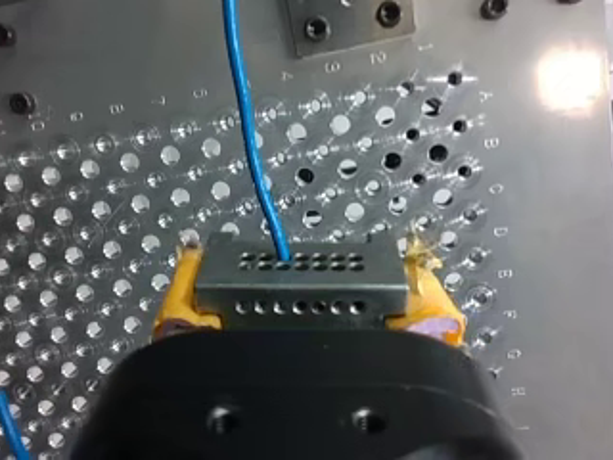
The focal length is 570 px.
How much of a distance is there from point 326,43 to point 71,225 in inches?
5.93

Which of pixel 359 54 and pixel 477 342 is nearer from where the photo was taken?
pixel 359 54

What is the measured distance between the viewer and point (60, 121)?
270 mm

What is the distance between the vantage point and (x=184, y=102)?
0.856ft

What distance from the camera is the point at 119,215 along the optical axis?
278mm

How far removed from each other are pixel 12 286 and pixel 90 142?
8.9cm

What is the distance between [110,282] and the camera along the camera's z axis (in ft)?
0.942

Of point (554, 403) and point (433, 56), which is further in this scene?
point (554, 403)

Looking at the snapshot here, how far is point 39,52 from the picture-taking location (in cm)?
26.3

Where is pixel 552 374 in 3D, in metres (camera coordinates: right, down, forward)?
(0.117, 0.069, 0.274)

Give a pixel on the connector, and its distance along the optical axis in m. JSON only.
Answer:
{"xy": [297, 278], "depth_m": 0.116}

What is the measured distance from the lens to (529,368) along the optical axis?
0.274m

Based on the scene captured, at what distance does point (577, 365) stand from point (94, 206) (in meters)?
0.242

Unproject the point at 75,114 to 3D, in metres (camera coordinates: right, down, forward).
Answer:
(-0.108, -0.054, 0.268)

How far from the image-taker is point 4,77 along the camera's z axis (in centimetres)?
26.8

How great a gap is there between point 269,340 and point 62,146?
0.224 m

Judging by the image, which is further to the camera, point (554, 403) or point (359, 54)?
point (554, 403)

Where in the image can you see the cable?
(251, 133)

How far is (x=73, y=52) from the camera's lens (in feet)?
0.857
